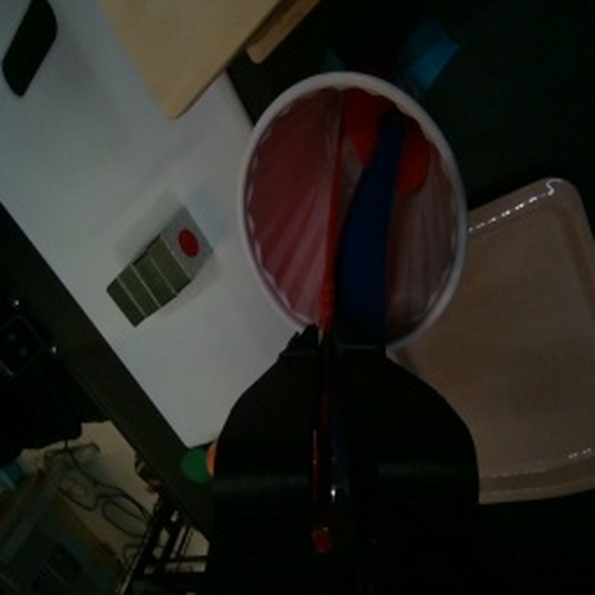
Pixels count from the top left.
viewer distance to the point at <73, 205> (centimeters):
35.2
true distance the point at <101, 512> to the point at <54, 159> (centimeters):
225.9
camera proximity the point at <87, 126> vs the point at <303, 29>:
point at <303, 29>
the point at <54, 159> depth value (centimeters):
33.3
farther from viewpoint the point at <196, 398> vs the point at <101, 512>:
point at <101, 512>
